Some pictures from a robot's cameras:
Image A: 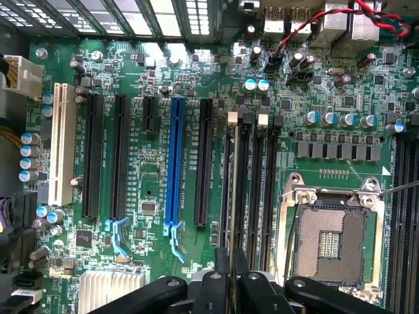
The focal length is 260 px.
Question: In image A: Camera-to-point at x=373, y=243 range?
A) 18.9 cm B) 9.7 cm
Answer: A) 18.9 cm

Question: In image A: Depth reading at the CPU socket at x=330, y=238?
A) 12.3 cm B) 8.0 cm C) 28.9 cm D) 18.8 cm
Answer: D) 18.8 cm

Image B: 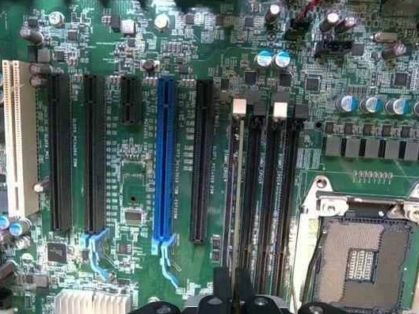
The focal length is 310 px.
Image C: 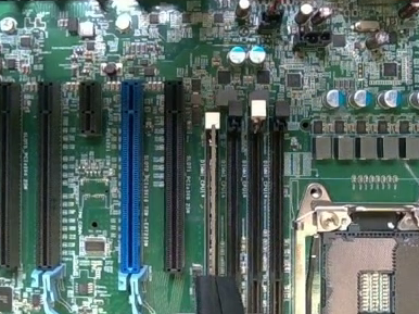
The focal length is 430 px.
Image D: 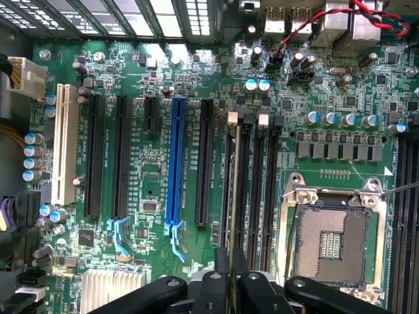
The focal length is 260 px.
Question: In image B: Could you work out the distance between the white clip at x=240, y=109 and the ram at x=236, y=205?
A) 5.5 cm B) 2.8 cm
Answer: A) 5.5 cm

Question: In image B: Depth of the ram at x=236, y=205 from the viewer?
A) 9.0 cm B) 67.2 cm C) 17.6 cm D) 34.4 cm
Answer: C) 17.6 cm

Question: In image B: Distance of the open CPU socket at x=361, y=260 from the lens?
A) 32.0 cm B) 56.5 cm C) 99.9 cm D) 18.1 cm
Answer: D) 18.1 cm

